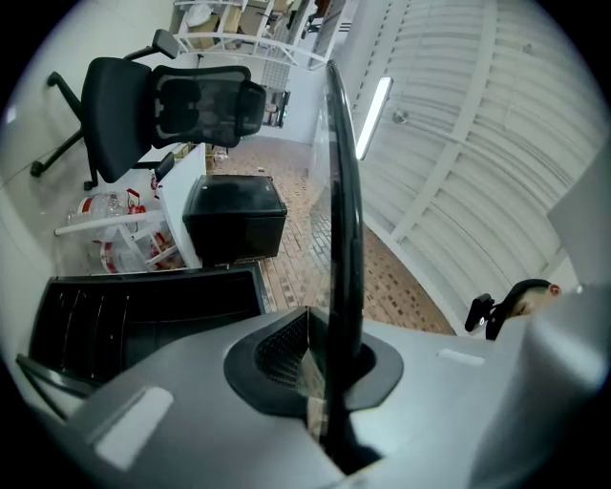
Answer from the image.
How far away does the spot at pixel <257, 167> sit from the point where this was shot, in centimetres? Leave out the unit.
219.7
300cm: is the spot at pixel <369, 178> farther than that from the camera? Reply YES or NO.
NO.
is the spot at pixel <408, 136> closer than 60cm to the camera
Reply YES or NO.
NO.
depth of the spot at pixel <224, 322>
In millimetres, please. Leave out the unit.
536
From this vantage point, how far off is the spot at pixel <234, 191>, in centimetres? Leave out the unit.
68.6
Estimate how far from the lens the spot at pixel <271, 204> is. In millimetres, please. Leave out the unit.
689
